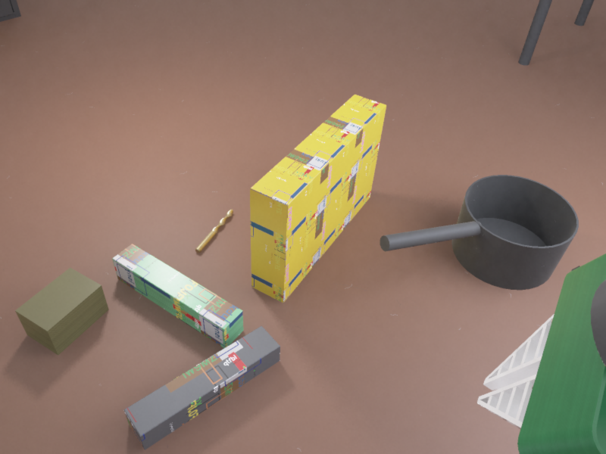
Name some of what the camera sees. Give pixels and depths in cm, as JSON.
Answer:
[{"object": "box", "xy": [179, 295], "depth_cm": 73.6}, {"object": "block", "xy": [63, 310], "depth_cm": 69.8}, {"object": "pot", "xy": [509, 219], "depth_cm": 94.7}]

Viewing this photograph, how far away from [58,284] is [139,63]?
29.29 inches

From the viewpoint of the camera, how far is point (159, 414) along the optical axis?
2.038ft

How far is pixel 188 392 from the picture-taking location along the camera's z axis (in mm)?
643

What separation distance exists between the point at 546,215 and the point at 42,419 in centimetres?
79.5

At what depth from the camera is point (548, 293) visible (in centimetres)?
83.5

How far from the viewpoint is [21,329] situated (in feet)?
2.42

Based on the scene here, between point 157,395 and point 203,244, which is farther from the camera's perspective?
point 203,244

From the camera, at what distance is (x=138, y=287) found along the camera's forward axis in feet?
2.57

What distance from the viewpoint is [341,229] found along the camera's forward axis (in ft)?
2.96

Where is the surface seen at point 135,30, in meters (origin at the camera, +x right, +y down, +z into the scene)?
(-0.443, -0.521, 1.437)

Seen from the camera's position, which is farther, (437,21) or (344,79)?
(437,21)

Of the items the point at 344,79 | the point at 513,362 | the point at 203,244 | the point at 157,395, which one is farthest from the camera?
the point at 344,79

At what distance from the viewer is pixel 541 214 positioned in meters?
0.90

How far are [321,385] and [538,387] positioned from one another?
0.51 meters

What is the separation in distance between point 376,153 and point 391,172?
143 mm

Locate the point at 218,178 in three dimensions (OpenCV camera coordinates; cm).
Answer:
(-15.6, -9.0, 99.9)

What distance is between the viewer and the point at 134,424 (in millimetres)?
611
